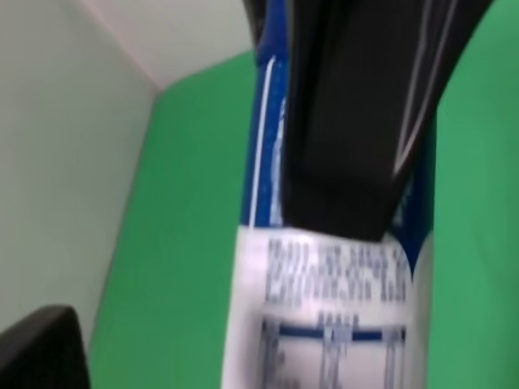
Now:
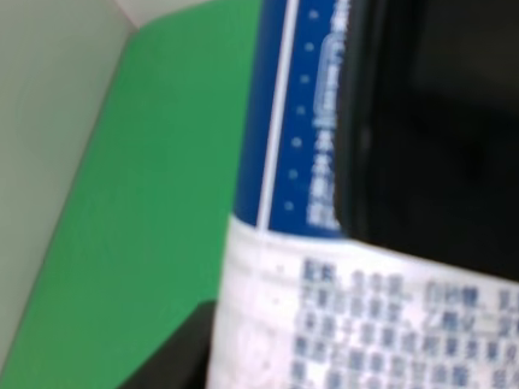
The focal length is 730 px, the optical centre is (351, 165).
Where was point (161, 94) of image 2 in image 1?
[187, 144]
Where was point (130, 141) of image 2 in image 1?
[164, 186]
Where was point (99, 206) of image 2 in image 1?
[144, 243]
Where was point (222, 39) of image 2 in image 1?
[233, 93]
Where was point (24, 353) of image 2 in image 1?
[95, 367]
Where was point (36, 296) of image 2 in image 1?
[100, 321]
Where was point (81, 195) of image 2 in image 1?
[127, 235]
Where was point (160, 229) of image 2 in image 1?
[197, 256]
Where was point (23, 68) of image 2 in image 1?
[71, 133]
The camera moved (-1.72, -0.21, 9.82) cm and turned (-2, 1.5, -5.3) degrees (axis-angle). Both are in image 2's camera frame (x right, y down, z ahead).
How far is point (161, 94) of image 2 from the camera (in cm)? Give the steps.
Same point in image 1: (187, 144)
Lens distortion: small
With the camera's turn undone = (187, 144) rotated by (2, -1.5, 5.3) degrees = (170, 102)
Parallax in x = 170 - 161 = 9 px, too small to triangulate
Depth ≈ 57.6 cm
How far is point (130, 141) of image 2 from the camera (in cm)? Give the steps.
Same point in image 1: (164, 186)
Lens distortion: small
With the camera's turn undone = (164, 186) rotated by (2, -1.5, 5.3) degrees = (144, 142)
Parallax in x = 144 - 130 = 14 px
Pixels from centre = 144 - 351 = -207 px
Depth = (focal length * move right - pixels from centre * move ahead) / parallax = (730 * (-1.72) - (-207) * 9.82) / 14 = (-1255.6 - (-2032.74)) / 14 = 777.14 / 14 = 55.5 cm
